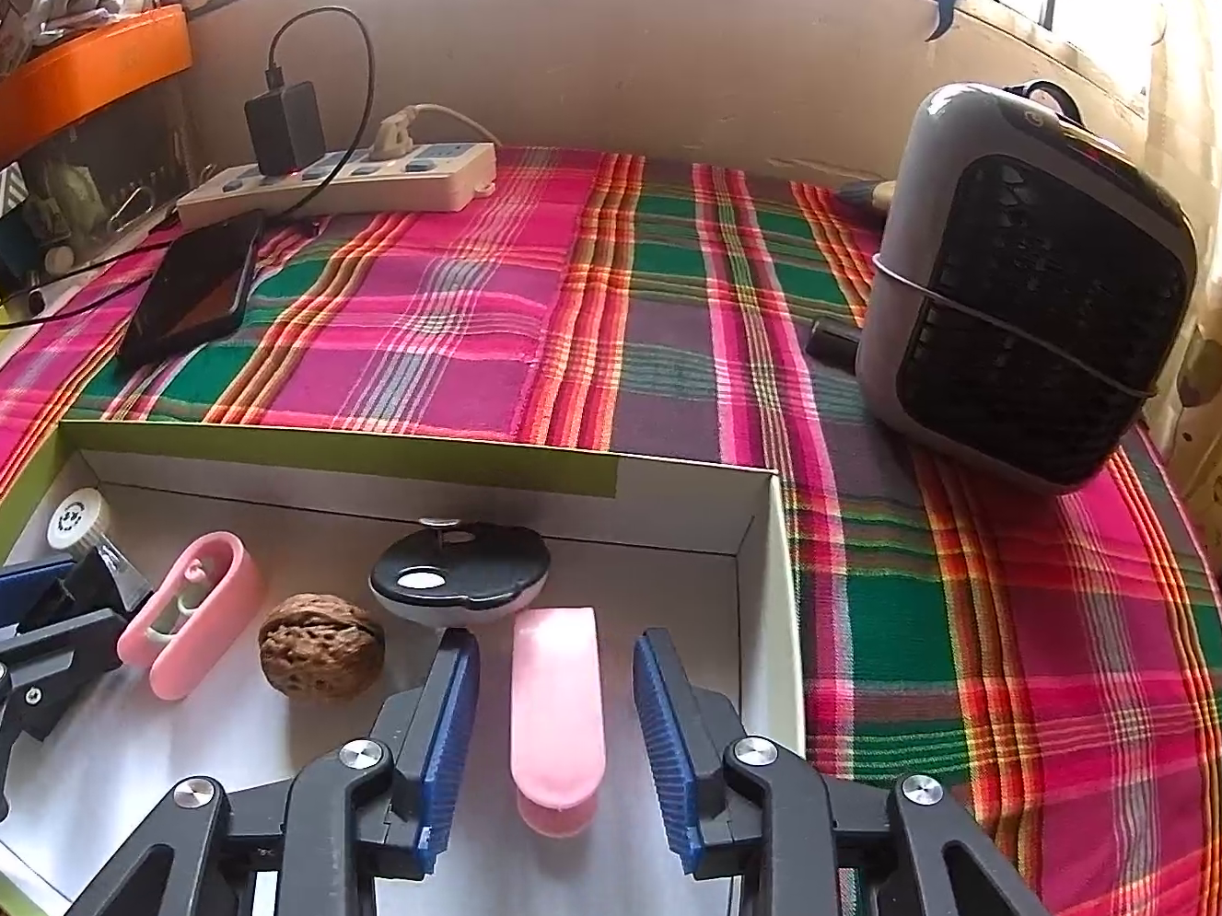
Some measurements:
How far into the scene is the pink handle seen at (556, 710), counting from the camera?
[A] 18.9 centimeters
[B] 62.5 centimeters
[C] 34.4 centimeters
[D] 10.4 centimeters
D
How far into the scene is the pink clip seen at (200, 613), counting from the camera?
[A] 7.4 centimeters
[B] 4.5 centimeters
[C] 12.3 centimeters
C
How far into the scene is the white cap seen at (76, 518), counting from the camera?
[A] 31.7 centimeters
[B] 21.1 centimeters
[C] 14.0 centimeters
C
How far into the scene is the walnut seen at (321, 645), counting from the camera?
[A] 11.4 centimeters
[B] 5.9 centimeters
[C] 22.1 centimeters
A
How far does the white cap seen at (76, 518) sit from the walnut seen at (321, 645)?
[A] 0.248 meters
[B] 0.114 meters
B
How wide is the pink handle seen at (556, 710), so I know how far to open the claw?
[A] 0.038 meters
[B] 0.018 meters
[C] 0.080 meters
B
